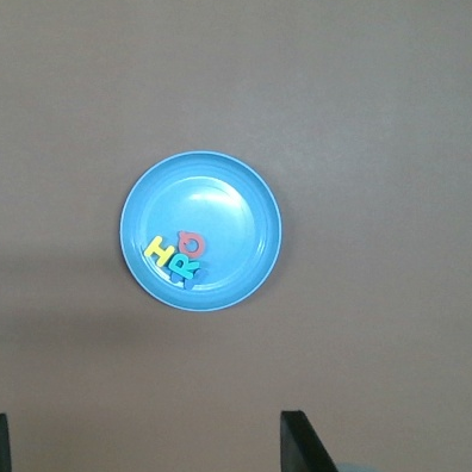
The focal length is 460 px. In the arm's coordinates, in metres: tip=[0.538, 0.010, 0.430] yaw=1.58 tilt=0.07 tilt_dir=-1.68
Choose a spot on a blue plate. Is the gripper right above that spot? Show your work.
Blue plate: at (228, 207)
Spot straight below the gripper: (187, 262)
Error right in the image: about 0.051 m
Error up in the image: about 0.068 m
Image right, in the arm's axes = (cos(yaw), sin(yaw)) = (cos(1.58), sin(1.58)) = (-0.009, 1.000)
Image up, in the arm's axes = (-sin(yaw), cos(yaw)) = (-1.000, -0.009)
Move = error right * image right + error up * image up = 0.051 * (-0.009, 1.000) + 0.068 * (-1.000, -0.009) = (-0.068, 0.050) m
Goal = tip + move = (0.538, 0.010) + (-0.068, 0.050) = (0.470, 0.060) m
Distance to move = sqrt((-0.068)^2 + 0.050^2) = 0.084 m
Lined up (within 0.02 m)? 0.084 >= 0.02, so no
